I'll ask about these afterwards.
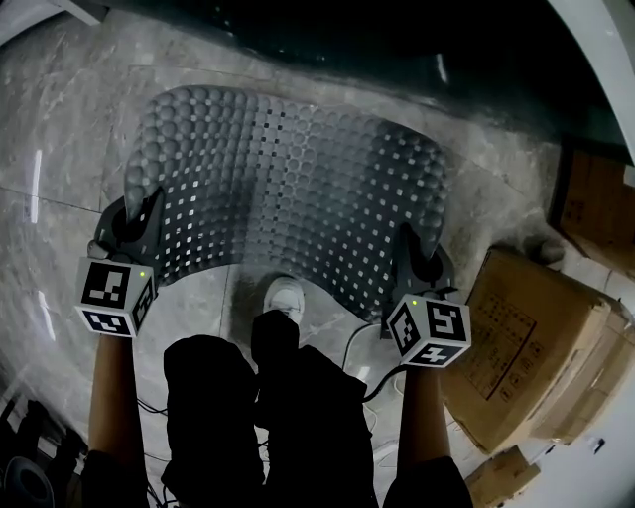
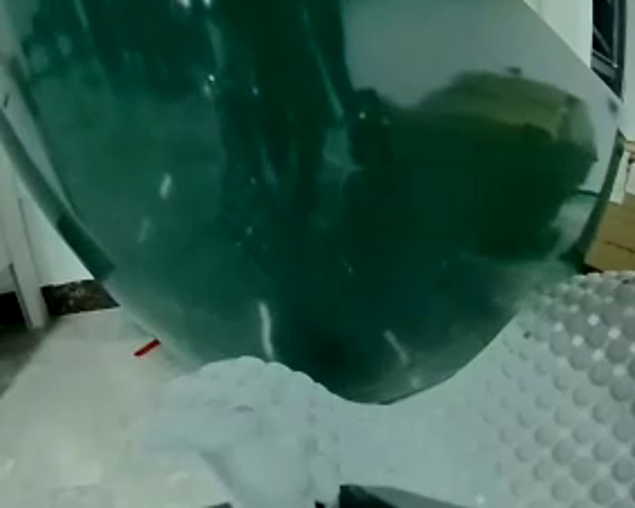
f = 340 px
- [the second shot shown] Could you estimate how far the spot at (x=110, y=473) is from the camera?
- approximately 35.1 cm
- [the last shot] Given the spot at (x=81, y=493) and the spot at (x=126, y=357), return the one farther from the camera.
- the spot at (x=126, y=357)
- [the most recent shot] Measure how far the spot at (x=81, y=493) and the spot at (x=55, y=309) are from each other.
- approximately 67.3 cm
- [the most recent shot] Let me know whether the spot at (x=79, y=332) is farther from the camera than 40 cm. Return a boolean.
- true
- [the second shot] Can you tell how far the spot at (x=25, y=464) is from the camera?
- approximately 34.3 cm
